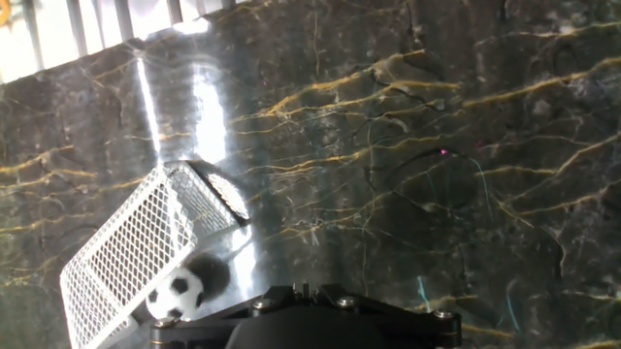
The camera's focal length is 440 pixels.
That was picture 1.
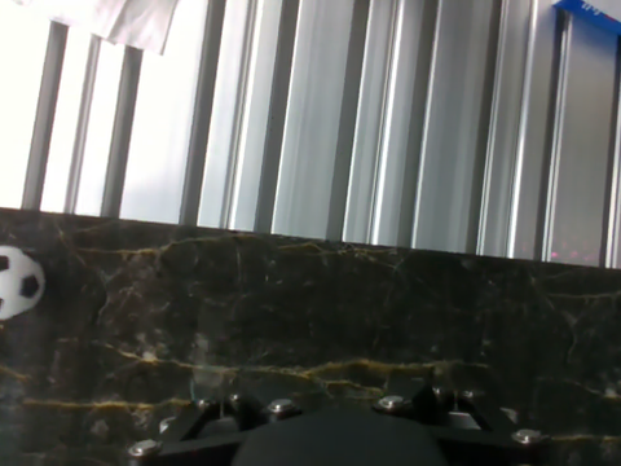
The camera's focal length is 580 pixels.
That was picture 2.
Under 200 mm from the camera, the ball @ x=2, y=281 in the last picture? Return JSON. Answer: {"estimate": false}
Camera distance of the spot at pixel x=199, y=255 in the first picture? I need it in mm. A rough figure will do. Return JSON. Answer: {"estimate_mm": 301}
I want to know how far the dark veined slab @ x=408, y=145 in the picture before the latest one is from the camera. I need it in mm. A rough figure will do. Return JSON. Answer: {"estimate_mm": 262}
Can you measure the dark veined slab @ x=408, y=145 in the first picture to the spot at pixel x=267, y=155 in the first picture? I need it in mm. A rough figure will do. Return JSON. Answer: {"estimate_mm": 90}
